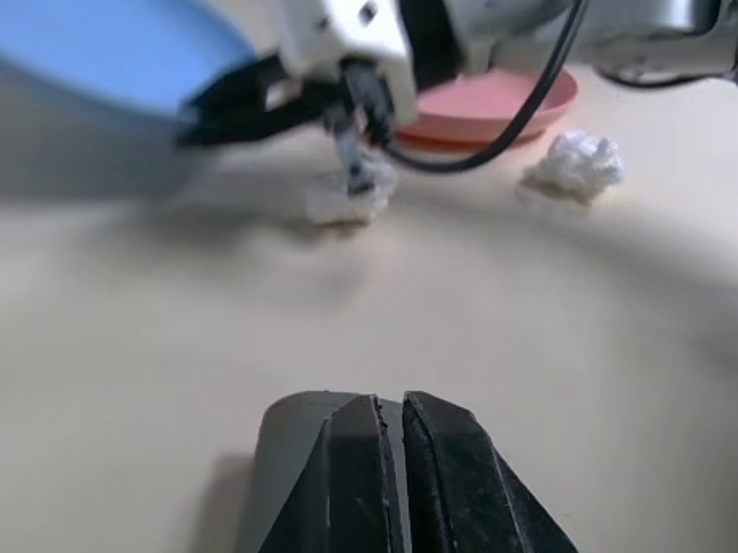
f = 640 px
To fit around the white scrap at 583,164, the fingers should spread 4 cm.
